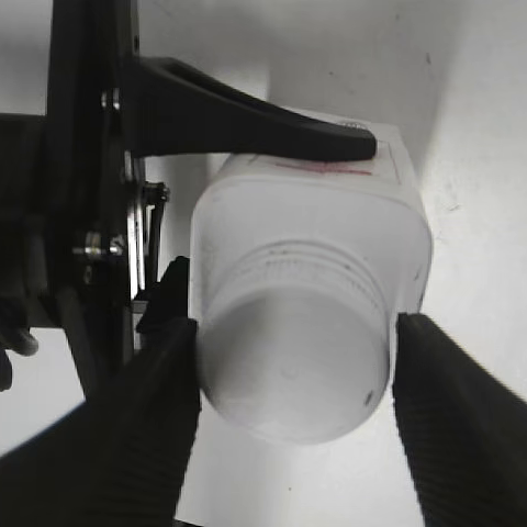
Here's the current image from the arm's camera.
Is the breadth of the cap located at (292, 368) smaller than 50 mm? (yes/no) Yes.
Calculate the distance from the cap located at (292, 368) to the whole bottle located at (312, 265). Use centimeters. ~2.1 cm.
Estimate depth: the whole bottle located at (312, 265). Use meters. ~0.109 m.
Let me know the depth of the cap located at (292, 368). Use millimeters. ~107 mm.
